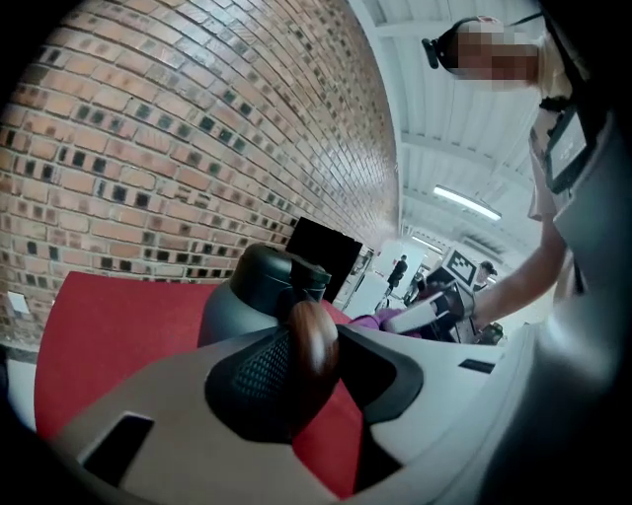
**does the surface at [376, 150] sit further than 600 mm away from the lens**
yes

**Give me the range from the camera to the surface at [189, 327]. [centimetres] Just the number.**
21.0

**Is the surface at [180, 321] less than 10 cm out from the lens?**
no

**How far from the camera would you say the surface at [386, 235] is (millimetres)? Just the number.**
3461

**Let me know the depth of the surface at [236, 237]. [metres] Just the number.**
0.629

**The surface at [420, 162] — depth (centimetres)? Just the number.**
212.3

